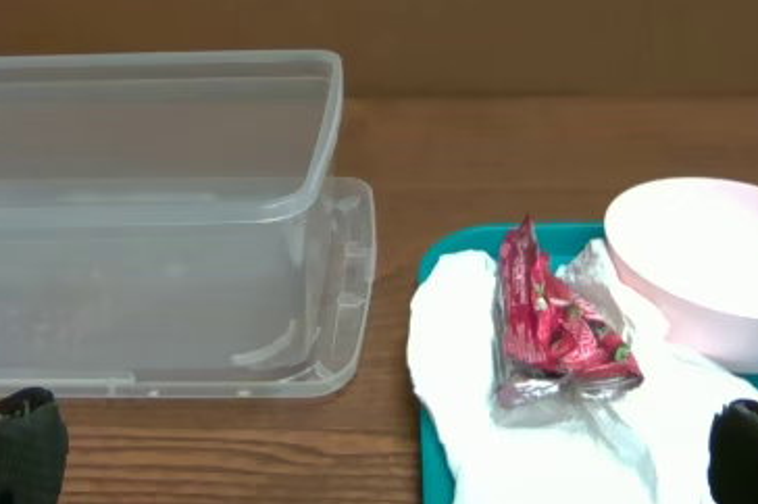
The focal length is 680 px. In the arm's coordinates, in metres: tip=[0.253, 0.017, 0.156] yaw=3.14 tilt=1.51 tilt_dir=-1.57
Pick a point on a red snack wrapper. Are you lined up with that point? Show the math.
Red snack wrapper: at (563, 353)
Where the gripper would land if lowered vertically: below the picture
Error right in the picture ≈ 0.074 m
Error up in the picture ≈ 0.158 m
Picture right, in the arm's axes = (cos(yaw), sin(yaw)) = (cos(3.14), sin(3.14)) = (-1.000, 0.002)
Picture up, in the arm's axes = (-sin(yaw), cos(yaw)) = (-0.002, -1.000)
Move = error right * picture right + error up * picture up = 0.074 * (-1.000, 0.002) + 0.158 * (-0.002, -1.000) = (-0.074, -0.158) m
New position = tip + move = (0.253, 0.017) + (-0.074, -0.158) = (0.179, -0.141) m
Distance to move = sqrt((-0.074)^2 + (-0.158)^2) = 0.174 m
Lined up (within 0.02 m)? 0.174 >= 0.02, so no
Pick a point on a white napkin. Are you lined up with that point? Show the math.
White napkin: at (563, 494)
Where the gripper would land if lowered vertically: below the picture
Error right in the picture ≈ 0.063 m
Error up in the picture ≈ 0.096 m
Picture right, in the arm's axes = (cos(yaw), sin(yaw)) = (cos(3.14), sin(3.14)) = (-1.000, 0.002)
Picture up, in the arm's axes = (-sin(yaw), cos(yaw)) = (-0.002, -1.000)
Move = error right * picture right + error up * picture up = 0.063 * (-1.000, 0.002) + 0.096 * (-0.002, -1.000) = (-0.063, -0.096) m
New position = tip + move = (0.253, 0.017) + (-0.063, -0.096) = (0.190, -0.079) m
Distance to move = sqrt((-0.063)^2 + (-0.096)^2) = 0.115 m
Lined up (within 0.02 m)? 0.115 >= 0.02, so no
